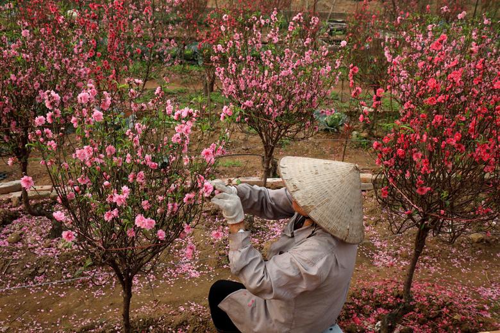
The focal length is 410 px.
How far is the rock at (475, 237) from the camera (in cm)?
480.1
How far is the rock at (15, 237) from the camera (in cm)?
458.2
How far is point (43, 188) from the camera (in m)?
5.55
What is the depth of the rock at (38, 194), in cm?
546.1
